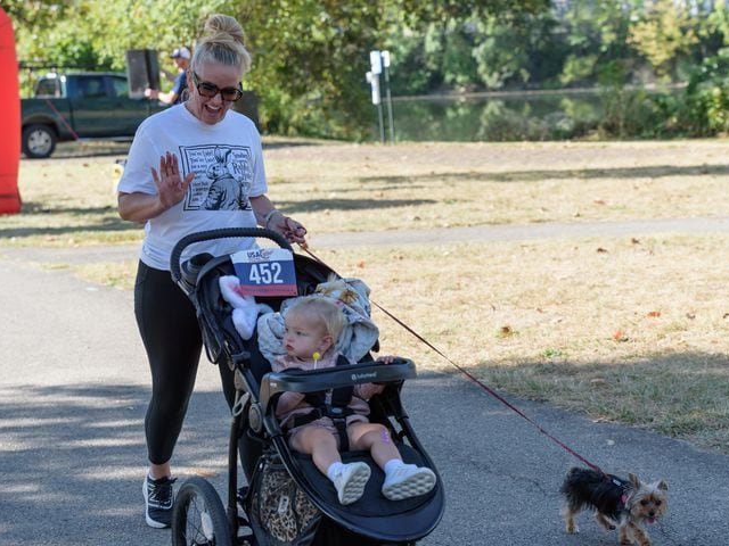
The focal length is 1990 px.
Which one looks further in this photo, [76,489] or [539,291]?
[539,291]

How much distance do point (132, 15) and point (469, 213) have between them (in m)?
16.7

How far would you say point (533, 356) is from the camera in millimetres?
12511

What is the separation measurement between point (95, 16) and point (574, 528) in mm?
38826

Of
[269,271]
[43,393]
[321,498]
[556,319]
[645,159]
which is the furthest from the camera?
[645,159]

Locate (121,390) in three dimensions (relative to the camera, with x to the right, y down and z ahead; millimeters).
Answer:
(-1462, 709, 11958)

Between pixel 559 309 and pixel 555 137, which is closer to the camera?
pixel 559 309

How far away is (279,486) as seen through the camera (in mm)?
6228

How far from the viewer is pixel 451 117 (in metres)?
76.3

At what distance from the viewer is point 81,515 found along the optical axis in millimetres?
8487

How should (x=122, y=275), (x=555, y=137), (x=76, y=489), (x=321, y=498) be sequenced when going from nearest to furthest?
(x=321, y=498) → (x=76, y=489) → (x=122, y=275) → (x=555, y=137)

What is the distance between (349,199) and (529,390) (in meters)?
17.4

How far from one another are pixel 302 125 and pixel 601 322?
4805 cm

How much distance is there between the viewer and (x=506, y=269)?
17.6 meters

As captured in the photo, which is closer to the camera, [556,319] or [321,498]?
[321,498]

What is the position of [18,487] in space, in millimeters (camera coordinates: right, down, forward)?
(-1592, 989, 9157)

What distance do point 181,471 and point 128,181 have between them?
8.10 ft

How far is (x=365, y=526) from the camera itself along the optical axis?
18.5 feet

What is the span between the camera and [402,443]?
6.44 metres

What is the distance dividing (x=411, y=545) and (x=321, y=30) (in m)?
43.5

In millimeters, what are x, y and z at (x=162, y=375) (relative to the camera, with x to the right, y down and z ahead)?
(-775, 395, 7624)

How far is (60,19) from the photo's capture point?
160 feet

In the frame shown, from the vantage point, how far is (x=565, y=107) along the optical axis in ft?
252
